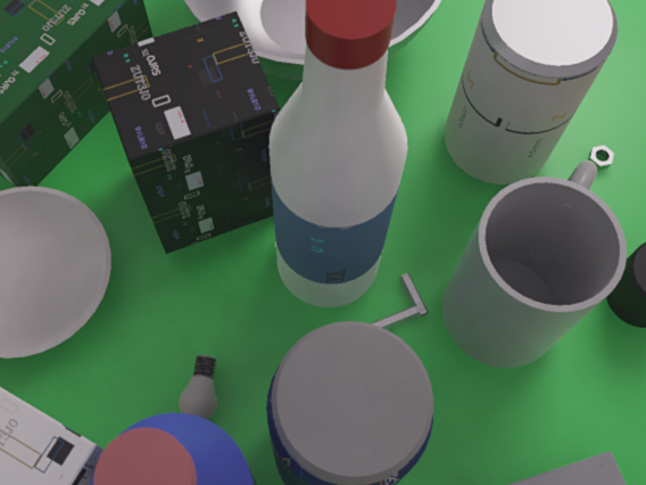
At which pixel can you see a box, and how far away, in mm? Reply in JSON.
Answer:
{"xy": [31, 67], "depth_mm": 441}

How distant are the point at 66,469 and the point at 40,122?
0.754ft

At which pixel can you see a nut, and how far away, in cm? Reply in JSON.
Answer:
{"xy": [605, 154], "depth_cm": 50.7}

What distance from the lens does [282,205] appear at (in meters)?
0.369

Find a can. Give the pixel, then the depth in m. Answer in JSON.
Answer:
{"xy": [527, 73], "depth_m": 0.394}

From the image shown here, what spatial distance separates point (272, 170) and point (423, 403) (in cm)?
12.0

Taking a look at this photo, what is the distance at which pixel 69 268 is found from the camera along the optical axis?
46.9 centimetres

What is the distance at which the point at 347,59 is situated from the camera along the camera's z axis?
0.271 meters

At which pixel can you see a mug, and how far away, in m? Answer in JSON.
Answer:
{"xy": [539, 261], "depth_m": 0.463}

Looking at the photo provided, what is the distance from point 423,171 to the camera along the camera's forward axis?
19.83 inches

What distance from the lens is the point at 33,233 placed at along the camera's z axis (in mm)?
475

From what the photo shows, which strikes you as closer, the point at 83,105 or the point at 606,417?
the point at 606,417

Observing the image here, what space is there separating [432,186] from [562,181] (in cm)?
12.1

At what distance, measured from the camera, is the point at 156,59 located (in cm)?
39.1

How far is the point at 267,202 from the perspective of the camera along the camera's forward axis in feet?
1.536

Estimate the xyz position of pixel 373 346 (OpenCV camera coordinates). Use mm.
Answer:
(20, 41, 322)

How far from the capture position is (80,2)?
0.459 metres

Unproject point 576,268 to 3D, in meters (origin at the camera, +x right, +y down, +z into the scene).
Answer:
(0.132, 0.013, 0.431)

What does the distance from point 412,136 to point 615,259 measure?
172 millimetres
